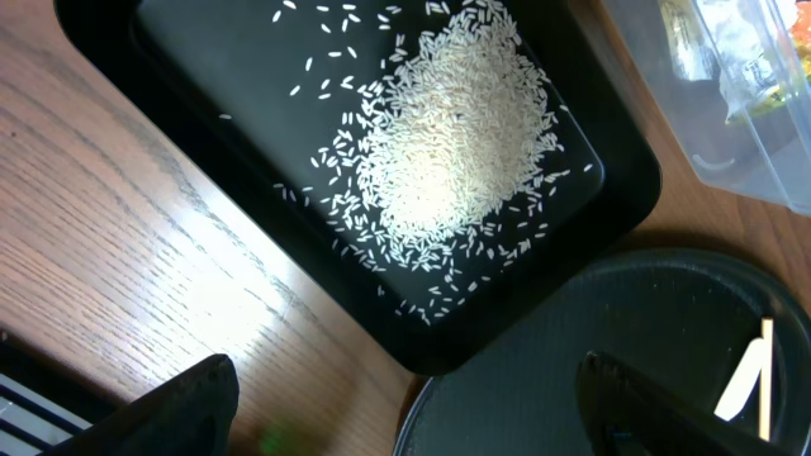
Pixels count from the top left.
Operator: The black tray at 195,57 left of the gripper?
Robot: yes
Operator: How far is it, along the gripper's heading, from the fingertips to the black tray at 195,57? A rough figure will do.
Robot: 16 cm
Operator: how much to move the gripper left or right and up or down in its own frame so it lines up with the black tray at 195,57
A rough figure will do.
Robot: left by 11 cm, up by 6 cm
